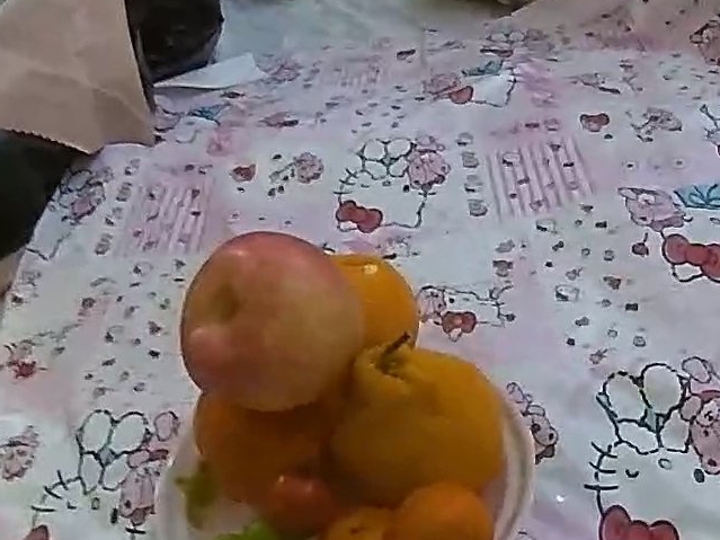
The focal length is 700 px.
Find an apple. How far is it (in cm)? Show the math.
Pixel: (273, 321)
Edges: (239, 403), (304, 242)
Apparent size = sqrt((304 - 239)**2 + (403 - 242)**2) = 174 px
True size ~ 7.4 cm
Depth = focal length * true size / apparent size = 700 * 7.4 / 174 = 29.8 cm
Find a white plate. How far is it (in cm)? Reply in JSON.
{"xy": [510, 494], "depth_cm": 33.7}
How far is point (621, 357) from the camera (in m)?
0.411
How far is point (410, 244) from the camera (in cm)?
52.7
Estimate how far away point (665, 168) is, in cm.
53.4
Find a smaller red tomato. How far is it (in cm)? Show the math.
Pixel: (298, 504)
Edges: (272, 482), (326, 525)
Apparent size = sqrt((326 - 272)**2 + (525 - 482)**2) = 69 px
True size ~ 3.2 cm
Depth = focal length * true size / apparent size = 700 * 3.2 / 69 = 32.5 cm
